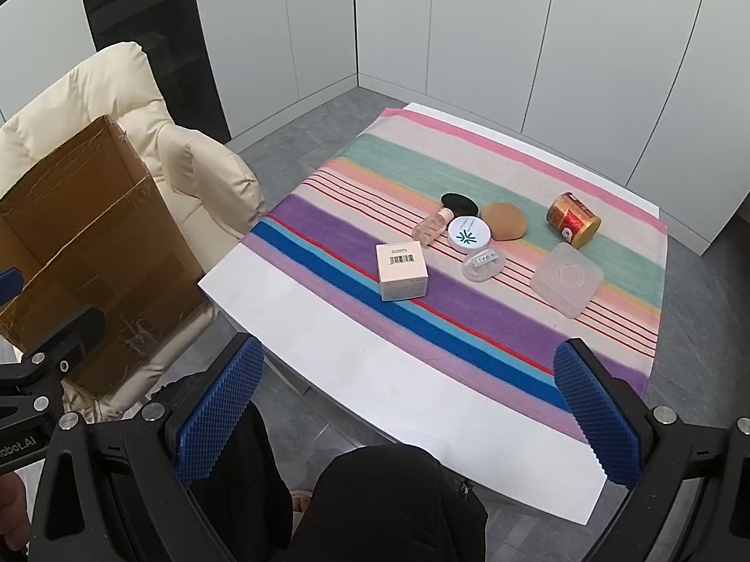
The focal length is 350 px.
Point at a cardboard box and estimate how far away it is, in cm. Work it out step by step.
Pixel: (403, 270)
Endpoints: (399, 243), (405, 298)
Size in pixels = √((405 - 399)² + (298 - 243)²) = 55 px
True size ≈ 6.3 cm
Depth = focal length · true size / size in pixels = 350 · 6.3 / 55 = 40.1 cm
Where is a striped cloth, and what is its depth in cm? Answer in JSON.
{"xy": [491, 334], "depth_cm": 37.9}
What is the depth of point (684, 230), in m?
1.040
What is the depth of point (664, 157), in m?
0.952
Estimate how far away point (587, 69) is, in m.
0.965
